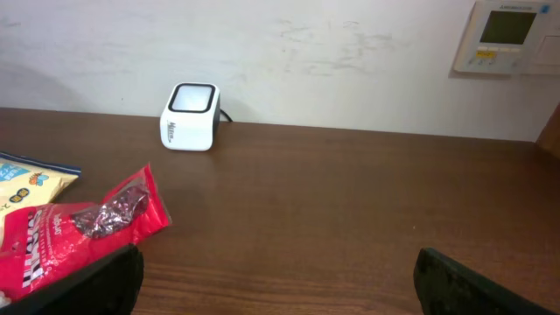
(1) How far to the side of the end effector does the red snack packet near (61,235) lie in mm?
Solution: My estimate is 209 millimeters left.
(2) Distance from the jaw tips to the red snack packet near (61,235) along the approach axis in mm?
Solution: 141 millimeters.
